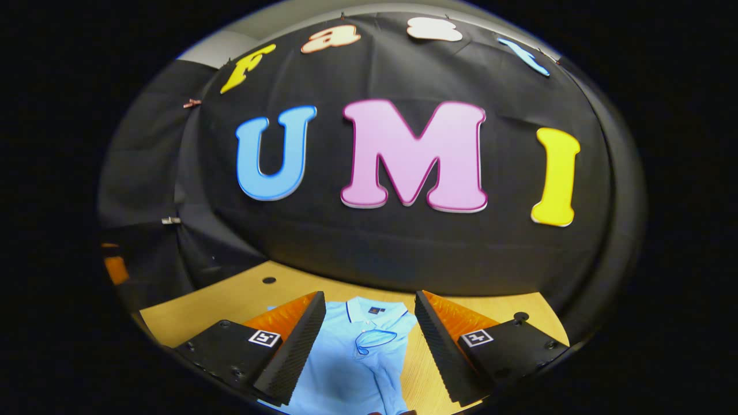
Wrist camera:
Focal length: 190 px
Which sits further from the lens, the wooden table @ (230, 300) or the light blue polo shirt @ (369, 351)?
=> the wooden table
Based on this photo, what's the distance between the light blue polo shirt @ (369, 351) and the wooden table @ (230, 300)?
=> 0.455 m
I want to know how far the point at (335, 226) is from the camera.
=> 0.489 m
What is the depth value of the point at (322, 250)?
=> 0.541 m
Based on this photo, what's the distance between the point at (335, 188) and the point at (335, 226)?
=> 0.120 m
